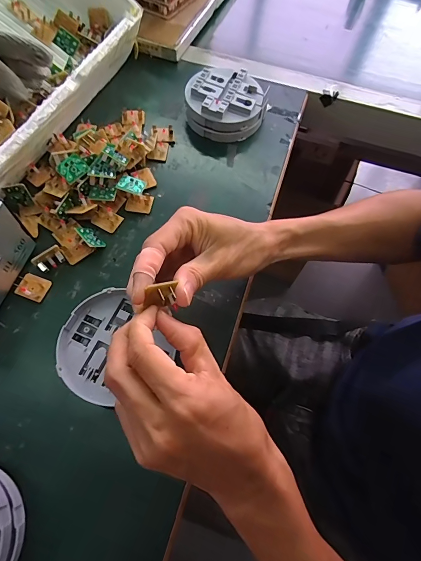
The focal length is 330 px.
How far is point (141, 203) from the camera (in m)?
0.384
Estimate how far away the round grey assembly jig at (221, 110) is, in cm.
44.2
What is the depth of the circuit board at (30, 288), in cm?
33.8
